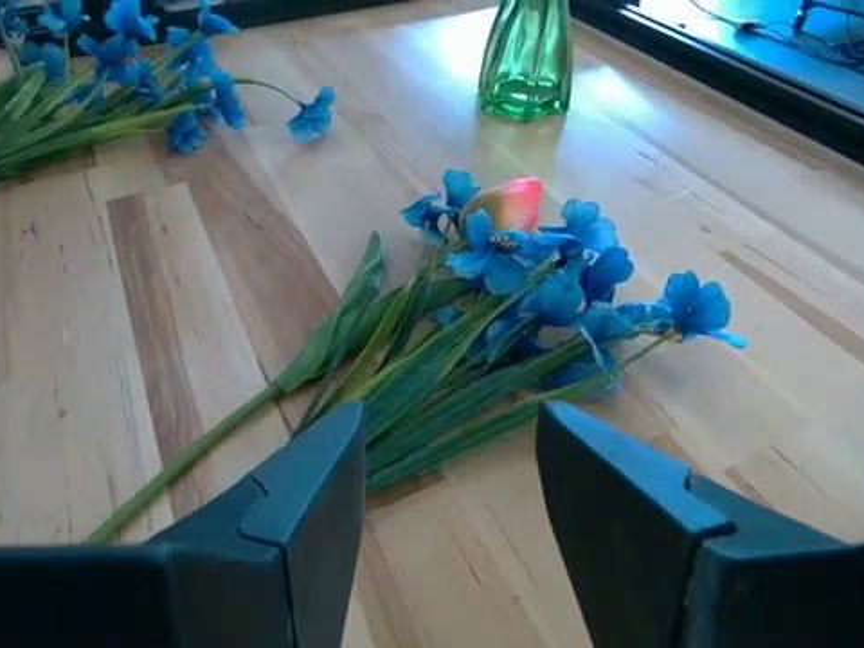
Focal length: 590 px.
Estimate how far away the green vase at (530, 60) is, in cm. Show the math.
Actual span ≈ 5.6 cm
Edges: (483, 60), (571, 60)
Apparent span = 571 - 483 = 88 px
Depth = focal length × actual span / apparent span = 590 × 5.6 / 88 = 37.5 cm
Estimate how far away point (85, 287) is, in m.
0.269
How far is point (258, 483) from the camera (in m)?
0.071
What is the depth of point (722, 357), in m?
0.240
